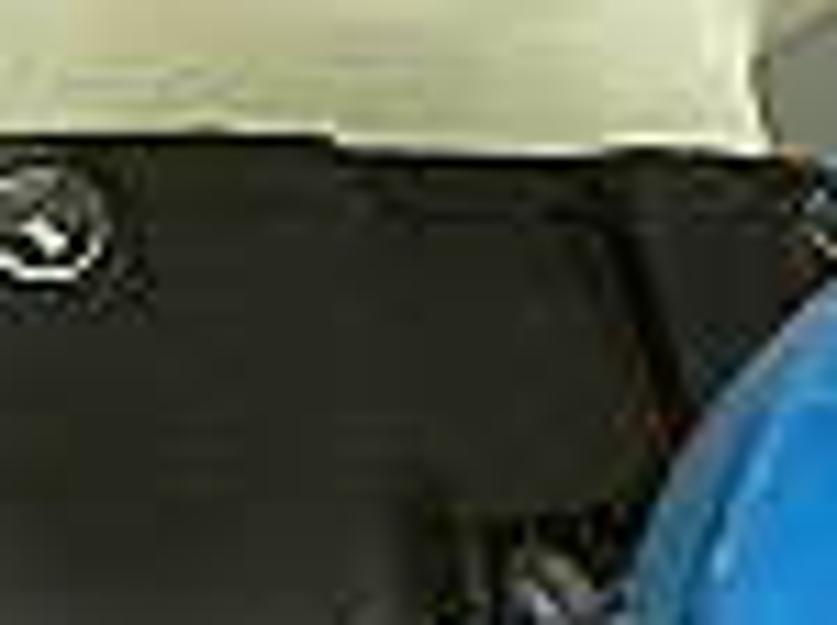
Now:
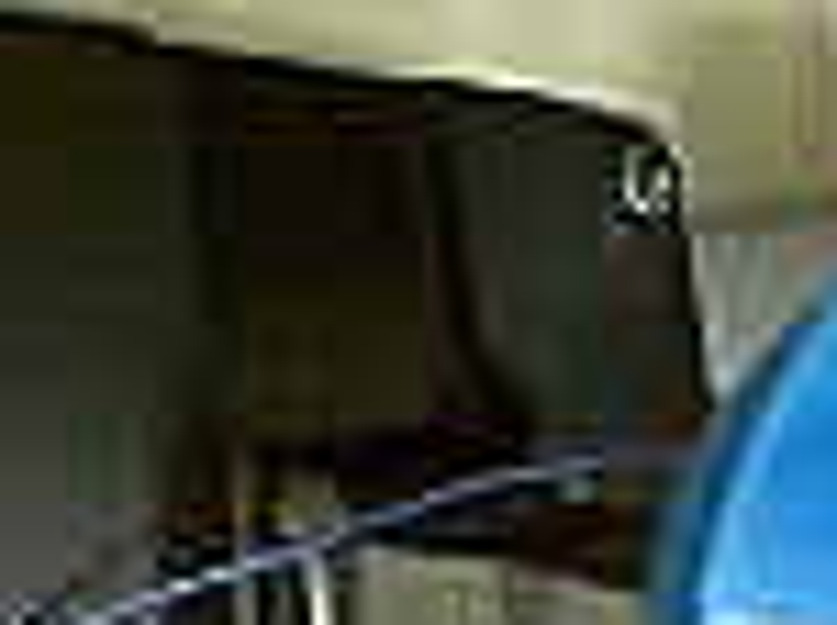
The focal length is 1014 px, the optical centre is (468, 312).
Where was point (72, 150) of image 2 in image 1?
[276, 256]
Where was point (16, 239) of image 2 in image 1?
[234, 346]
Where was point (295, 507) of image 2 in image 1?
[535, 585]
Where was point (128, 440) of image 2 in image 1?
[358, 533]
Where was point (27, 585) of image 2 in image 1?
out of view
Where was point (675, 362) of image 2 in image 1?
out of view
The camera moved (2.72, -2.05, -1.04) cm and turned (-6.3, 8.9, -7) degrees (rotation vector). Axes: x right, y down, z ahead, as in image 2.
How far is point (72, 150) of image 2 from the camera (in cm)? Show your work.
Match in image 1: (276, 256)
Lens distortion: small
With the camera's turn undone = (276, 256) rotated by (6.3, -8.9, 7) degrees = (119, 104)
Parallax in x = 119 - 72 = 47 px
Pixels from centre = 119 - 468 = -349 px
Depth = (focal length · move right - pixels from centre · move ahead) / parallax = (1014 · 2.72 - (-349) · (-1.04)) / 47 = (2758.08 - 362.96) / 47 = 2395.12 / 47 = 51.0 cm
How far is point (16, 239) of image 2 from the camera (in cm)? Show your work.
Match in image 1: (234, 346)
Lens distortion: small
With the camera's turn undone = (234, 346) rotated by (6.3, -8.9, 7) degrees = (64, 193)
Parallax in x = 64 - 16 = 48 px
Pixels from centre = 64 - 468 = -404 px
Depth = (focal length · move right - pixels from centre · move ahead) / parallax = (1014 · 2.72 - (-404) · (-1.04)) / 48 = (2758.08 - 420.16) / 48 = 2337.92 / 48 = 48.7 cm
